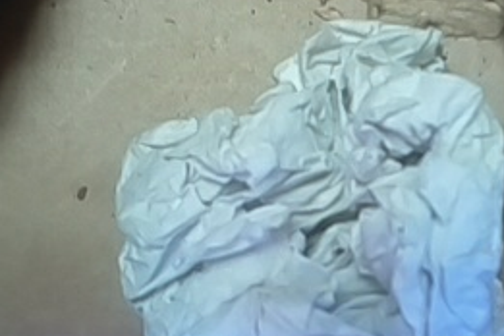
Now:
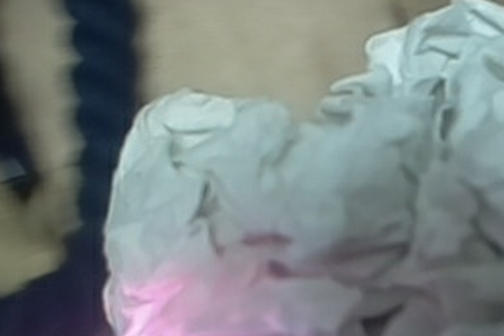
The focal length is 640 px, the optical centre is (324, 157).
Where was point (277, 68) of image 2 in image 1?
out of view
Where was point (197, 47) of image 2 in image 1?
out of view
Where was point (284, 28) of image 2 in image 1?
out of view
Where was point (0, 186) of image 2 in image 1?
out of view
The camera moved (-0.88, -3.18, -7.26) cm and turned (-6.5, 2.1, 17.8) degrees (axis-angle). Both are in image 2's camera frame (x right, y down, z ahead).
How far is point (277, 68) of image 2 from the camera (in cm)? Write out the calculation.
Match in image 1: out of view, so can't triangulate
Estimated depth ≈ 17.1 cm
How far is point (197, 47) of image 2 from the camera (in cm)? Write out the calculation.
Match in image 1: out of view, so can't triangulate
Estimated depth ≈ 16.9 cm
